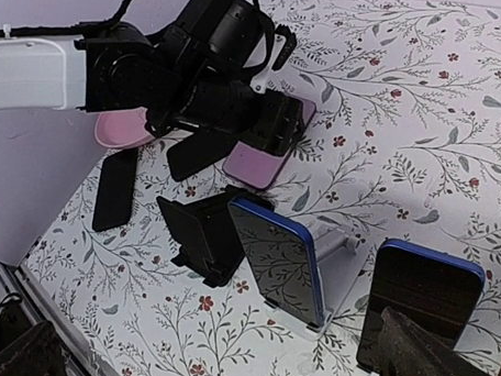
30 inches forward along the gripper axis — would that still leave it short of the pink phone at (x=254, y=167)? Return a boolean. False
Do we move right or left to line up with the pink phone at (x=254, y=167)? Right.
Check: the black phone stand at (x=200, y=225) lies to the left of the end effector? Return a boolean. True
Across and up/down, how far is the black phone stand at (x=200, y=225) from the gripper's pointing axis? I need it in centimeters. 1.5 centimeters to the left, 12.1 centimeters down.
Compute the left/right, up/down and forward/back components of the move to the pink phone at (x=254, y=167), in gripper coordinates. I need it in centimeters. 5.0 centimeters to the right, 13.5 centimeters down, 36.2 centimeters forward.
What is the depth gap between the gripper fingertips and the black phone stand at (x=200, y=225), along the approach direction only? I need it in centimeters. 22.0 centimeters.
